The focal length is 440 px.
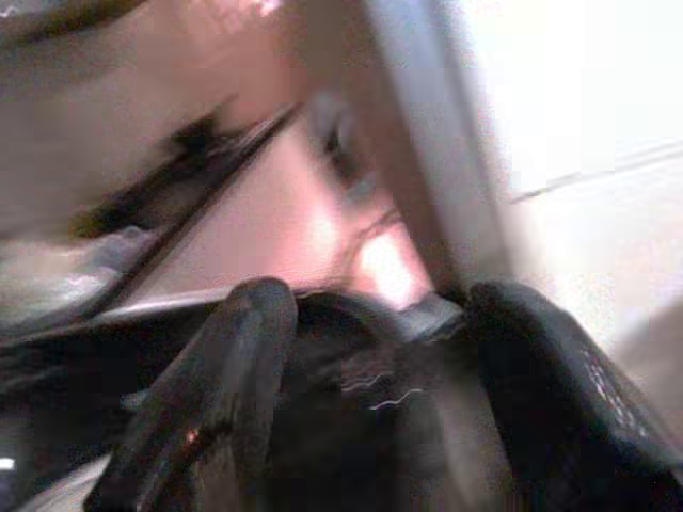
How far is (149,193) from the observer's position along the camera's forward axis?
0.899 metres

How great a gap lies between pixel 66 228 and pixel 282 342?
3.243 ft

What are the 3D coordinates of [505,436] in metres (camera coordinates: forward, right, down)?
(0.080, 0.030, 0.034)

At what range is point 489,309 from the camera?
88 mm

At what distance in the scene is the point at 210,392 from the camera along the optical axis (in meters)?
0.062

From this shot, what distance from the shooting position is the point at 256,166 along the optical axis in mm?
861

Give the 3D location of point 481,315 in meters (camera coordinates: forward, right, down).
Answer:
(0.092, 0.029, 0.013)

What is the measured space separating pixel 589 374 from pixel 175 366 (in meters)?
0.061

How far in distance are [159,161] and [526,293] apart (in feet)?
2.939

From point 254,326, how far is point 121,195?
2.900ft

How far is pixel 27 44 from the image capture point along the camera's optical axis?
2.816ft

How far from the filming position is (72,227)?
89.4 cm

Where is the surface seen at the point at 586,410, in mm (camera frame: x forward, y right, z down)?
(60, 33, 21)

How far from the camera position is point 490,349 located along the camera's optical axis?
88 millimetres

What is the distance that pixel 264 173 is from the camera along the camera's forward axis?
862 mm

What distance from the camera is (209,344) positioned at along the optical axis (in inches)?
2.68
